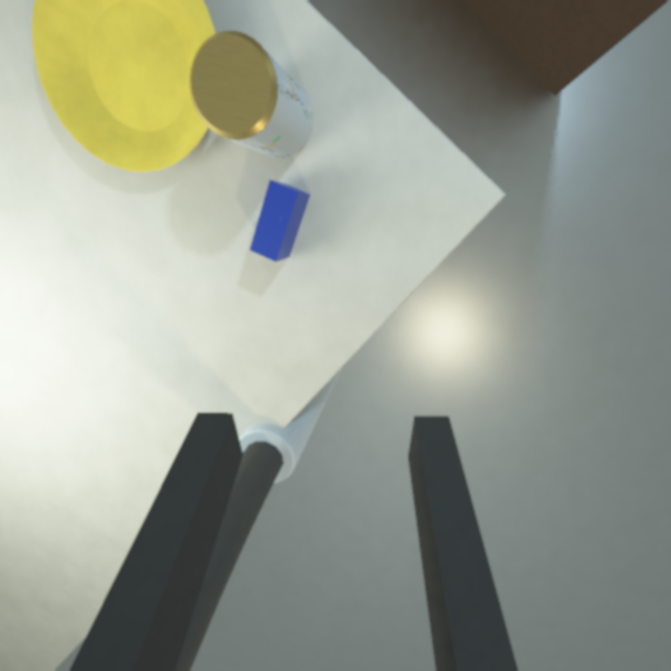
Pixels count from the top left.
Input: Quick one: is the can near (249, 95) leftward of the tool tip? Write 1 for yes and 0 for no.
Output: 1
Input: What's the z-distance of the block near (278, 221) from the camera in cm? Reply in plain English.
Output: That's 37 cm.
Input: Estimate how much forward motion is left before the fingertips draw even with the can near (249, 95). Use cm. Reply in plain English.
Output: Close to 25 cm.
Input: In this image, how far are the gripper's fingertips from the surface at (200, 20) in cm? Reply in plain English.
Output: About 43 cm.
Input: sideways move needed to align with the block near (278, 221) in cm? Reply in plain English.
Output: 7 cm to the left, more or less.
Input: What about the surface at (291, 185), within 20 cm of the jaw tips? Write 1 for yes and 0 for no.
Output: 0
